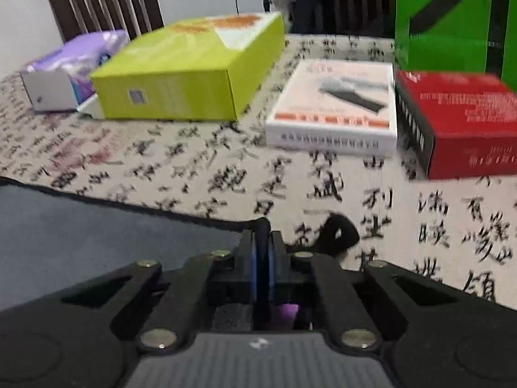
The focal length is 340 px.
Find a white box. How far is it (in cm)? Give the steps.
Position in the image: (334, 106)
Endpoints: (275, 104), (395, 110)
Size in pixels = √((395 - 275)² + (110 - 104)²) = 120 px
Real size ≈ 9.4 cm
Depth = focal length · real size / size in pixels = 340 · 9.4 / 120 = 26.6 cm
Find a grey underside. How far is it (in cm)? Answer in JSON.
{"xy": [34, 244], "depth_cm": 18.3}
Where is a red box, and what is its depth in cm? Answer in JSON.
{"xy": [469, 126], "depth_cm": 19.4}
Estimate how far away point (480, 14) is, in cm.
27.2
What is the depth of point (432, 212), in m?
0.185
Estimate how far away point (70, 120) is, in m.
0.353
